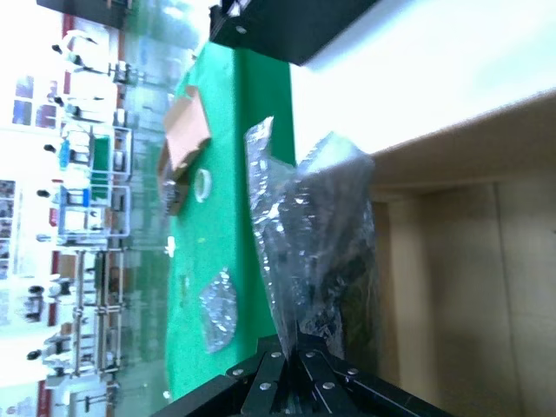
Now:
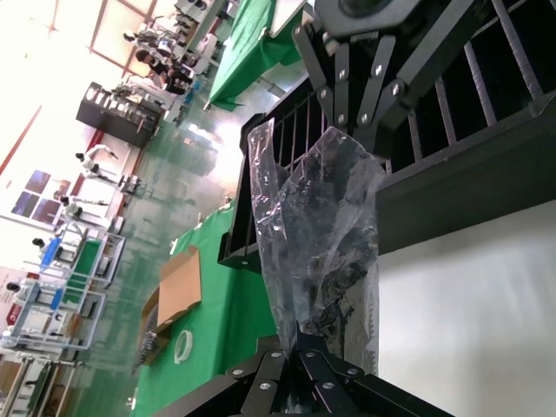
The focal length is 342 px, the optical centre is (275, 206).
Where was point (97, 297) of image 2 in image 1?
[123, 190]
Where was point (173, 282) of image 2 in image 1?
[179, 129]
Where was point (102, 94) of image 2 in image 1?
out of view
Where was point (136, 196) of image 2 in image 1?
[130, 84]
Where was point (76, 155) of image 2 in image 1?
[53, 47]
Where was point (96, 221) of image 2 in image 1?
[98, 118]
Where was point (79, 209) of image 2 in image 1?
[77, 108]
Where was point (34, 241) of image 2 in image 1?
[45, 148]
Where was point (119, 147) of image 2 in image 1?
[95, 31]
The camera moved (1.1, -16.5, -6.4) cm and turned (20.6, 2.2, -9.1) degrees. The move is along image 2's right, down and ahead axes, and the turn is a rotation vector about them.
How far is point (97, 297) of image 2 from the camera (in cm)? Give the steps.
Match in image 1: (123, 190)
Lens distortion: small
Corrected for the turn = (123, 190) rotated by (-20.6, -2.2, 9.1) degrees = (96, 290)
Disparity in y = 290 - 297 = -7 px, too small to triangulate
Depth ≈ 619.3 cm
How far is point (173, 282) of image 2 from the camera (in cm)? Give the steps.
Match in image 1: (179, 129)
Lens distortion: small
Corrected for the turn = (179, 129) rotated by (-20.6, -2.2, 9.1) degrees = (171, 238)
Disparity in y = 238 - 282 = -44 px
Pixels from centre = 238 - 206 = 32 px
Depth = (focal length · move down - pixels from centre · move ahead) / disparity = (342 · (-16.5) - 32 · (-6.4)) / (-44) = (-5643 - (-204.8)) / (-44) = -5438.2 / (-44) = 123.6 cm
